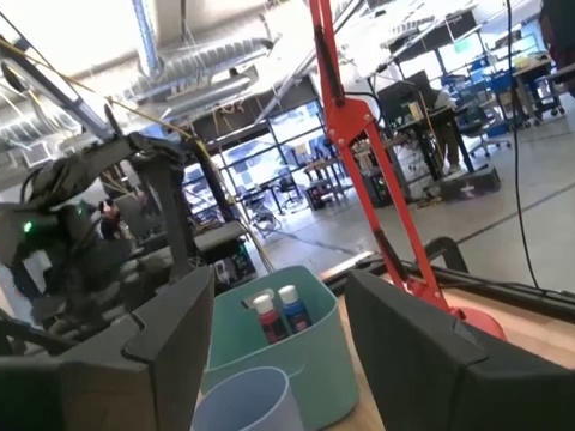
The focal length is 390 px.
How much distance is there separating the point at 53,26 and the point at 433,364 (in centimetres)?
405.5

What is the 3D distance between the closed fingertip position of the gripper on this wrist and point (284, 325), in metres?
0.540

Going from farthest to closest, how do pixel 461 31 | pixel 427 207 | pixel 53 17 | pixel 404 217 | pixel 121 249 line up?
pixel 461 31 > pixel 427 207 > pixel 53 17 > pixel 121 249 > pixel 404 217

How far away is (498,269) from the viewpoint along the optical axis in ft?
8.251

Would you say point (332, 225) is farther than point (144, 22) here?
Yes

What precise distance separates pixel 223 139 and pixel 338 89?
5.437m

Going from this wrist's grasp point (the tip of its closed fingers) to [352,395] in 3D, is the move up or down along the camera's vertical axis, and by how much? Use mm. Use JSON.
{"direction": "down", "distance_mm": 176}

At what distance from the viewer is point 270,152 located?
19.032 ft

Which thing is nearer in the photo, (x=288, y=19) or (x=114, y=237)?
(x=114, y=237)

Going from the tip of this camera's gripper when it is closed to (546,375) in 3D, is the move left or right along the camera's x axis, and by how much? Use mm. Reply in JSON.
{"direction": "right", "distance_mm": 31}

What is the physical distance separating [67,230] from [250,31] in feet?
15.018

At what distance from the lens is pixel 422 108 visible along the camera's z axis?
4491 mm

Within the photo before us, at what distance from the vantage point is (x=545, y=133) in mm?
5566

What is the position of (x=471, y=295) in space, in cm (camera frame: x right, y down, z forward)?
(26.0, 11.4, 57.6)

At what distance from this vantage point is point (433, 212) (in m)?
4.312

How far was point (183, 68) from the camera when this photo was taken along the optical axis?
4322 mm

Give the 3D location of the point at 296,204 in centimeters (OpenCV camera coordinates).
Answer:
(11.6, -16.6, 580.1)

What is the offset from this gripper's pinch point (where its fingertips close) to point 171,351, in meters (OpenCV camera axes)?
(-0.020, 0.004, -0.046)

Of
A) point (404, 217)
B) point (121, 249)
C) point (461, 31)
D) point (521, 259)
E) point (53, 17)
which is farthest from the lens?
point (461, 31)

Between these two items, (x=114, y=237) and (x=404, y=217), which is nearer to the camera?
(x=404, y=217)

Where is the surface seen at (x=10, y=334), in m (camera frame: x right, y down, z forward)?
(-0.482, 0.208, 0.626)

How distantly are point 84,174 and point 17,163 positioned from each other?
16.893 feet

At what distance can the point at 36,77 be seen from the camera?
2.745 meters

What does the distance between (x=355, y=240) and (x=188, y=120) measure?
10.088 ft

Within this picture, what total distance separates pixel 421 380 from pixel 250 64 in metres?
5.765

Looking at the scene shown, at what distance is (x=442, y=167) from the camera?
15.132 ft

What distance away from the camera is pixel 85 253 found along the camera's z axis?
0.490m
